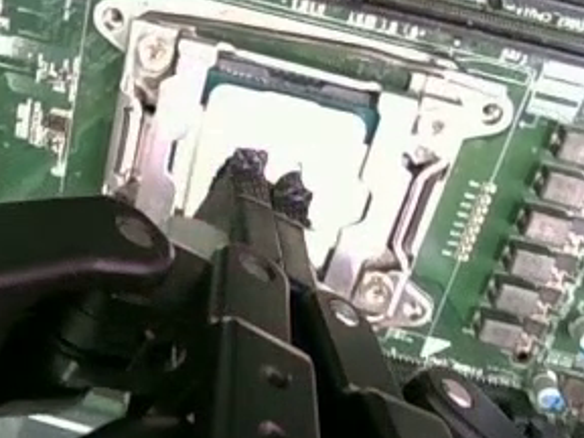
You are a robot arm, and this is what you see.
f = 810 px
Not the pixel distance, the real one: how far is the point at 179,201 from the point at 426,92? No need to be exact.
0.07 m
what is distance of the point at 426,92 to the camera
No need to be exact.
0.20 m
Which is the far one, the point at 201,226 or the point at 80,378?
The point at 201,226
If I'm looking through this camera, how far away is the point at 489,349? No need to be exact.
0.23 m
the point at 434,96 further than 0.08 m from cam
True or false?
True
